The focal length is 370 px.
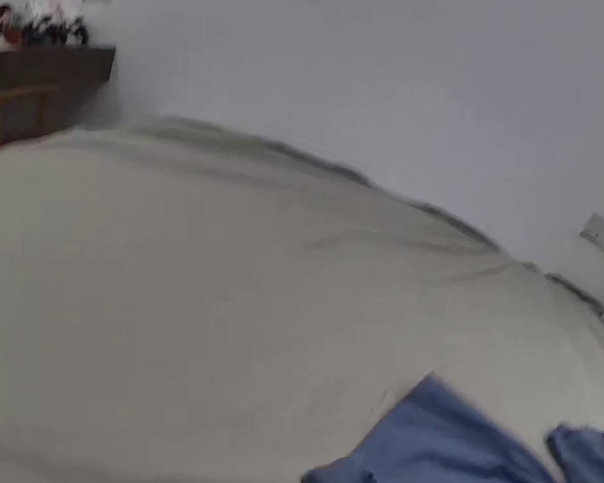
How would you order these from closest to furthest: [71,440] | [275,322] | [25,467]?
[25,467] → [71,440] → [275,322]

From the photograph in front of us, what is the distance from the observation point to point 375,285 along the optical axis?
604mm

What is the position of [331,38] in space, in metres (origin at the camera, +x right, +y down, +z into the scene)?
(0.085, -0.703, 1.177)

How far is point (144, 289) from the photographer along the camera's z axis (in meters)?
0.413

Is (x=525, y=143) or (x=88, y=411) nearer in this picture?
(x=88, y=411)

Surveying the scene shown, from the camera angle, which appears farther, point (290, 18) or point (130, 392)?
point (290, 18)

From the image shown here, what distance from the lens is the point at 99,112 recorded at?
1.455m

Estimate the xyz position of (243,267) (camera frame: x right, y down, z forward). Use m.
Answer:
(-0.083, 0.035, 0.521)

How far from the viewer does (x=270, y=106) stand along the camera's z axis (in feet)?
4.279

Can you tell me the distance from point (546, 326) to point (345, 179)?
0.776 meters

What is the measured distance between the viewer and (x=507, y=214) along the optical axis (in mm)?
1210

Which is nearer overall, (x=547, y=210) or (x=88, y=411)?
(x=88, y=411)

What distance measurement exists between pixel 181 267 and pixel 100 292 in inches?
4.63

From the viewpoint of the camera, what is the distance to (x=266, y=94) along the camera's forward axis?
129.4cm

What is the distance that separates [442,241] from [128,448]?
956mm

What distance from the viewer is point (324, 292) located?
0.528 m

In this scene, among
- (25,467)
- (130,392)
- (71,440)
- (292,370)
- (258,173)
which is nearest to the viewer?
(25,467)

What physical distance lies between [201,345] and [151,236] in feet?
0.783

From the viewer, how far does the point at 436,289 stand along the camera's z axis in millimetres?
677

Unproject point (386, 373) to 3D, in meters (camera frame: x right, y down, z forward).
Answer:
(0.098, 0.151, 0.402)

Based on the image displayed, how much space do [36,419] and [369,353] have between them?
36.3cm

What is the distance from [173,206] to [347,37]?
2.938 feet

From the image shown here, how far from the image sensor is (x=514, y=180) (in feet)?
3.827
